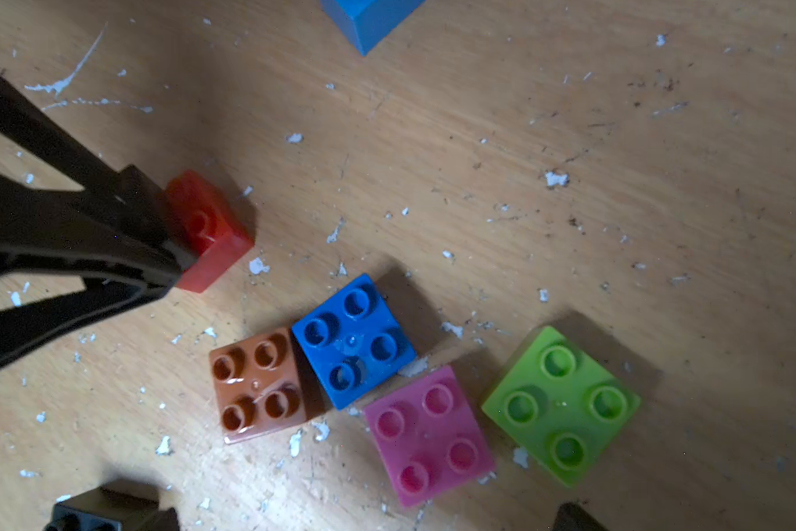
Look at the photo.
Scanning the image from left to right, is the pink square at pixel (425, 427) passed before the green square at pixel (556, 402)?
Yes.
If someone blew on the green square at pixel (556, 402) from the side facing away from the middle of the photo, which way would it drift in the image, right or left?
Left.
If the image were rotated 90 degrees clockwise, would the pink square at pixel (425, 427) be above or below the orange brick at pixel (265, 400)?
Below.
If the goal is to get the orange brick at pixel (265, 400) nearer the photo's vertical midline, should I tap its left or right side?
Left.
